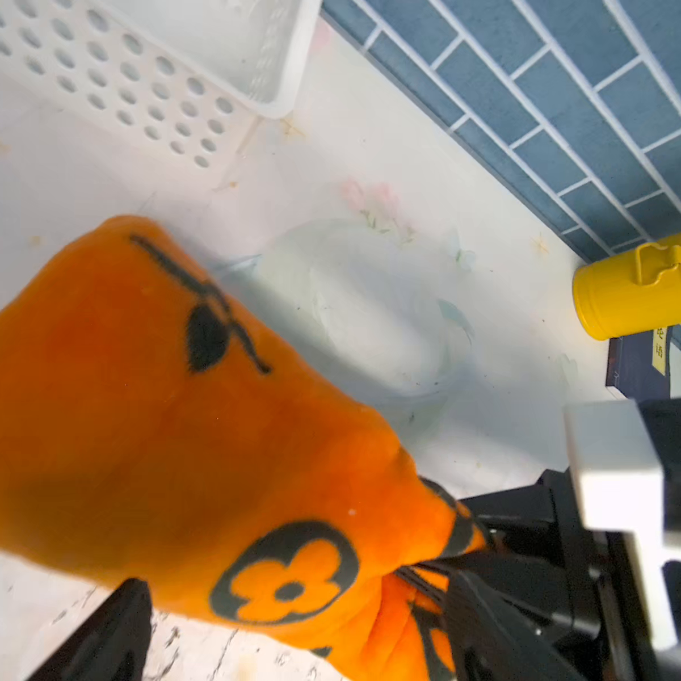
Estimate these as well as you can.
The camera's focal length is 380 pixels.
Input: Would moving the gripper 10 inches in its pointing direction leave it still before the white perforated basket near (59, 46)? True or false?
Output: false
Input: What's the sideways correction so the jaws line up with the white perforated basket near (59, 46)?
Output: 5 inches left
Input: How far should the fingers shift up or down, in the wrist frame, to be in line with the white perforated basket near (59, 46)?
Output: 5 inches up
